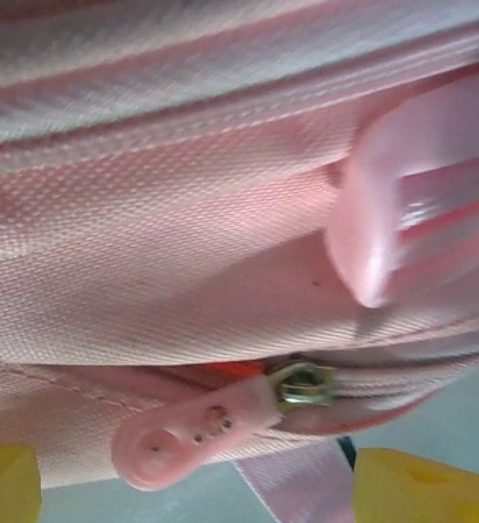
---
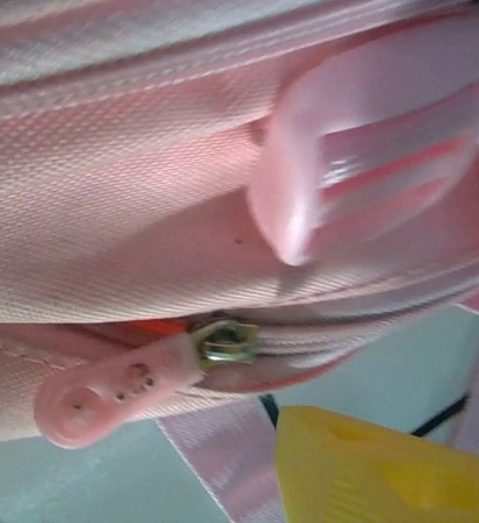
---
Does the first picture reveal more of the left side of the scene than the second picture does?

Yes

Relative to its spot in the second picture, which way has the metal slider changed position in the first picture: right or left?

Right

